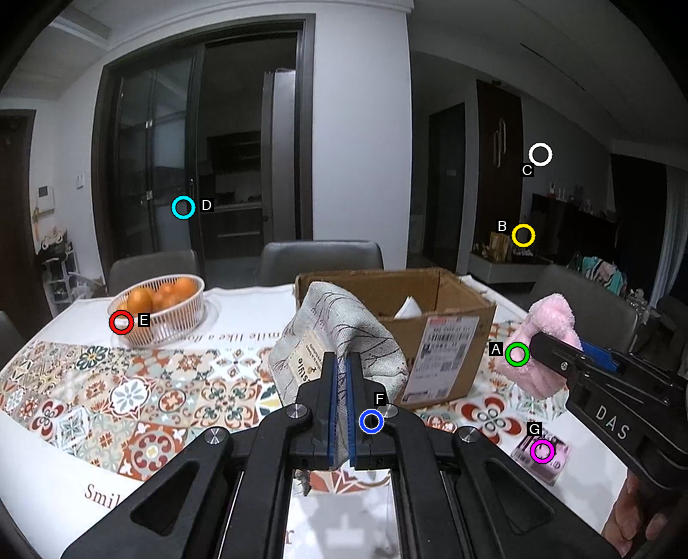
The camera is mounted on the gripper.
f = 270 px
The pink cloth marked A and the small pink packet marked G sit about 198 mm from each other.
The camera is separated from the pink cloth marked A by 144 mm.
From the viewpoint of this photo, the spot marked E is 380 mm away.
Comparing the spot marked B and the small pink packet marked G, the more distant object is the spot marked B.
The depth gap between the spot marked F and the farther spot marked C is 2075 mm.
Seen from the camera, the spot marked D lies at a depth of 1417 mm.
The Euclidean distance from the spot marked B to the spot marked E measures 3357 mm.
